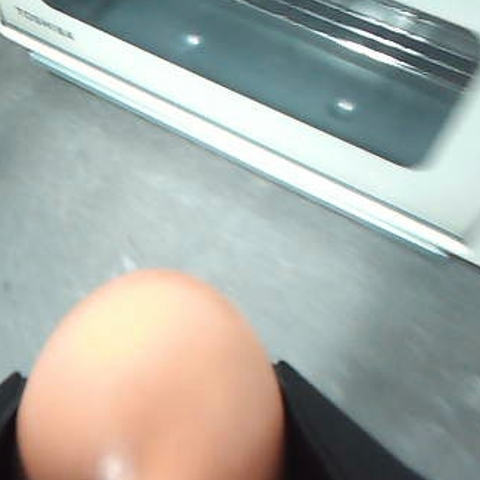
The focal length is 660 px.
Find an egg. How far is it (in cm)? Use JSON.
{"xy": [152, 414], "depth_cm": 8.6}
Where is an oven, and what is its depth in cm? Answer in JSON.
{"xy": [385, 43], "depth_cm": 37.6}
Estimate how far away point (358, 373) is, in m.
0.333
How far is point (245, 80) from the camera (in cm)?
39.1
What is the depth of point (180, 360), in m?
0.091
